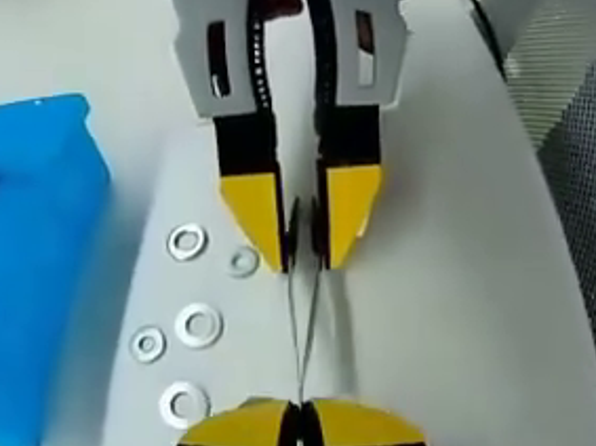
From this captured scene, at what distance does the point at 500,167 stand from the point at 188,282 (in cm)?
16.3

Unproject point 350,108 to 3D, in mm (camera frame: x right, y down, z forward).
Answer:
(18, -40, 150)

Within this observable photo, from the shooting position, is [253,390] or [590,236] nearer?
[253,390]

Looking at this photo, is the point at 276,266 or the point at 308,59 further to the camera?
the point at 308,59

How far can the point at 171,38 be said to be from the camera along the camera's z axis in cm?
30.7

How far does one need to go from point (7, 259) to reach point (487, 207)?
24.6cm

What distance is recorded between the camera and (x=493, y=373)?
0.510ft

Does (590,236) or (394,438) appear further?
(590,236)

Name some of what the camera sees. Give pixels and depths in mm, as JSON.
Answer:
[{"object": "tweezers", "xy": [293, 316], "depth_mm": 178}]

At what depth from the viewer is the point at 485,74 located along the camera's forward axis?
254 mm

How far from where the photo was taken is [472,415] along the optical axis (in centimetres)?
14.8

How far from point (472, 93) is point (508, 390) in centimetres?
17.2

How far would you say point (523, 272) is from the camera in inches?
7.00

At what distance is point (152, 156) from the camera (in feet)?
0.776

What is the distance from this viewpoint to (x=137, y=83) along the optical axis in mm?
278

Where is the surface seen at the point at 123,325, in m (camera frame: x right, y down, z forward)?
(-0.076, 0.045, 0.181)

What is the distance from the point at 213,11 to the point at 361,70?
0.179 feet

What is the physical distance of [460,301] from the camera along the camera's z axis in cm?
17.4
